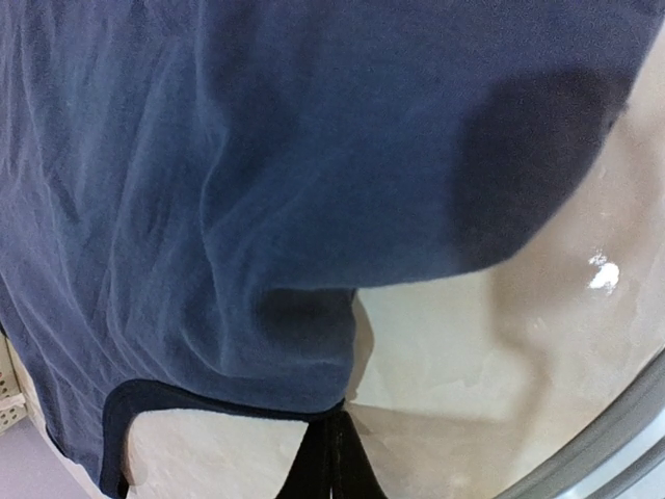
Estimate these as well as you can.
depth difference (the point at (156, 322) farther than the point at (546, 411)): 4.2 cm
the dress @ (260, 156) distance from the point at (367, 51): 3.6 cm
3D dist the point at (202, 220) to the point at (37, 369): 22.3 cm
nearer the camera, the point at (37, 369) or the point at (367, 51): the point at (367, 51)
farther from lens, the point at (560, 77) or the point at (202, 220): the point at (202, 220)
